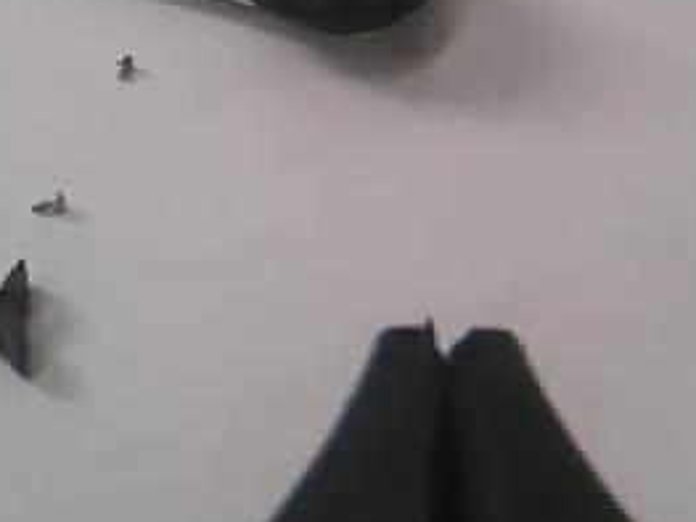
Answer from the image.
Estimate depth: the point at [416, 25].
Measured from the camera, the point at [416, 25] is 46.8 cm away.
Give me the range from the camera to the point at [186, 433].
The distance from the camera to the point at [186, 433] is 33.0 cm.
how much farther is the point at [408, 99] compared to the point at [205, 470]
The point at [408, 99] sits deeper in the scene than the point at [205, 470], by 11.3 cm.
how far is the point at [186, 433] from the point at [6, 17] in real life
Straight-line distance, the point at [6, 17] to the point at [186, 433]: 21.0 cm.
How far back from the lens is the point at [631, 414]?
In this image, the depth of the point at [631, 414] is roughly 33.3 cm.
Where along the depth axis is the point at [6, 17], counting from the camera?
Measured from the camera, the point at [6, 17] is 47.2 cm away.
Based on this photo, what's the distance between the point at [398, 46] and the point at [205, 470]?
The point at [205, 470] lies at a distance from the point at [398, 46] of about 19.1 cm.
